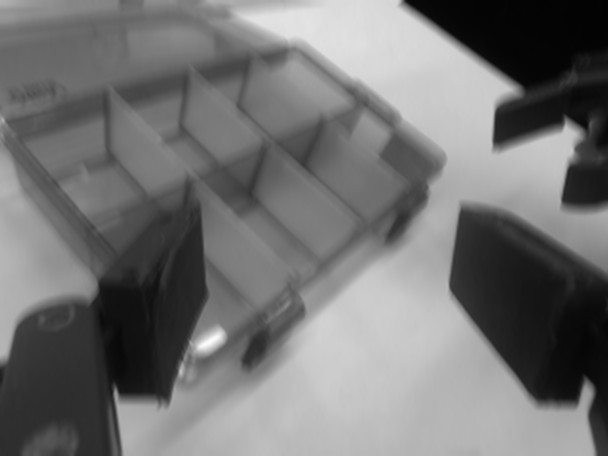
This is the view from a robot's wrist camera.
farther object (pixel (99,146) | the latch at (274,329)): Pixel (99,146).
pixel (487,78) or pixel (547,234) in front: Pixel (547,234).
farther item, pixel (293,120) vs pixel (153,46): Pixel (153,46).
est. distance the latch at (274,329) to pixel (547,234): 256 mm.
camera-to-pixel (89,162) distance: 211 mm.
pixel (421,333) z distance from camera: 220 mm.
